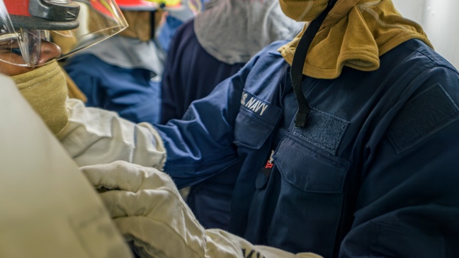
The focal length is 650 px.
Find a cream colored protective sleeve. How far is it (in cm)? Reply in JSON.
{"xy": [110, 137], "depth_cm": 104.4}
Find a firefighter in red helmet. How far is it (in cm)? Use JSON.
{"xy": [137, 45], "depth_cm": 185.7}
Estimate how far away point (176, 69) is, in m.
1.63
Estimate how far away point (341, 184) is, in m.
0.89
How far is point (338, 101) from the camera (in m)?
0.94
